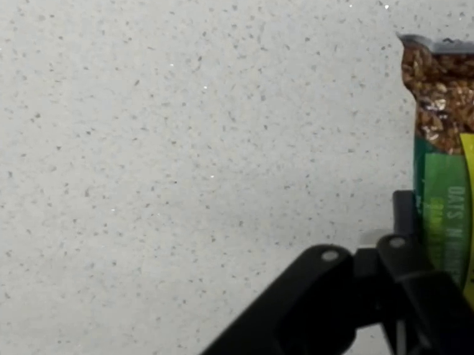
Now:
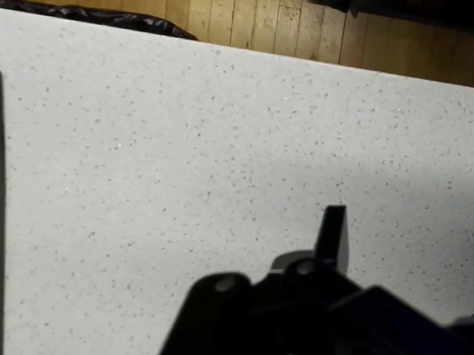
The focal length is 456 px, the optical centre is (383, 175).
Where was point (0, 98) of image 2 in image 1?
out of view
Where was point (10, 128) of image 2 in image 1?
out of view
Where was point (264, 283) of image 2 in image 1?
on the gripper
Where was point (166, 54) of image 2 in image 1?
out of view
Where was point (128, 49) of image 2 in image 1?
out of view
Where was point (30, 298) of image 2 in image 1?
out of view
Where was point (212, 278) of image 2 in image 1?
on the gripper
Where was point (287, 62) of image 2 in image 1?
out of view
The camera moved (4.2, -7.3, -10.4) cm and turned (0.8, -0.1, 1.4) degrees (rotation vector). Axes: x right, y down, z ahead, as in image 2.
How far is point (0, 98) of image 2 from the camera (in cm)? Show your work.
Same point in image 1: out of view, so can't triangulate
Estimated depth ≈ 35.5 cm
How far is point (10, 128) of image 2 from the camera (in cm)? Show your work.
Same point in image 1: out of view, so can't triangulate
Estimated depth ≈ 36.0 cm
